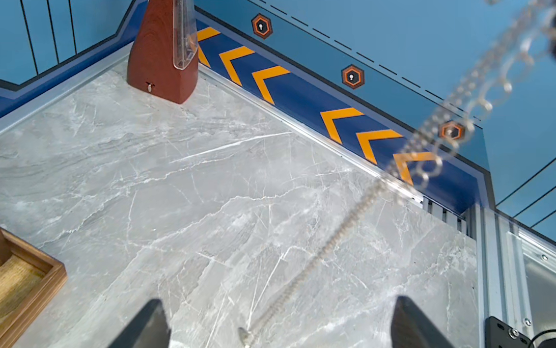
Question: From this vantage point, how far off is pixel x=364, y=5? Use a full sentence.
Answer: In camera coordinates, pixel x=364, y=5 has a depth of 52.4 centimeters.

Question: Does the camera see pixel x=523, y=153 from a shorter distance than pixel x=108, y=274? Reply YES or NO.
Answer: NO

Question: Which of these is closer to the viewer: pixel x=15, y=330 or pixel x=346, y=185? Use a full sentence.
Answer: Of pixel x=15, y=330 and pixel x=346, y=185, the shallower in depth is pixel x=15, y=330.

